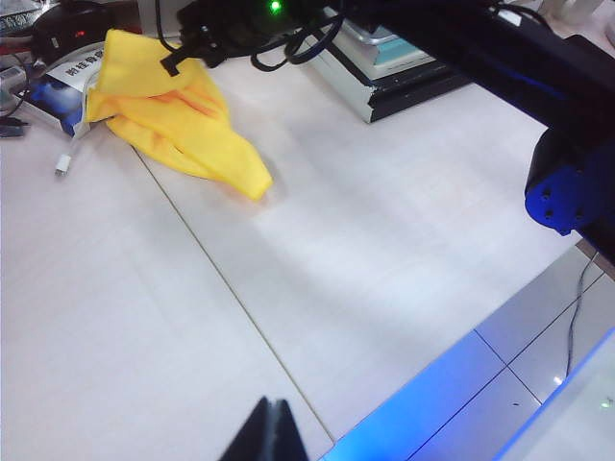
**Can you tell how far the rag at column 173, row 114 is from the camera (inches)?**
About 22.0 inches

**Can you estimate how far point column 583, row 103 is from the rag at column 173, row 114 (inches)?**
About 17.7 inches

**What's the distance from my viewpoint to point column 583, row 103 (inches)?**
About 12.5 inches

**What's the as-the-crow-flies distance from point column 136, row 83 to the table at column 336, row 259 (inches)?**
About 12.7 inches

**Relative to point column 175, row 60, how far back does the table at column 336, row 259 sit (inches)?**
About 4.4 inches

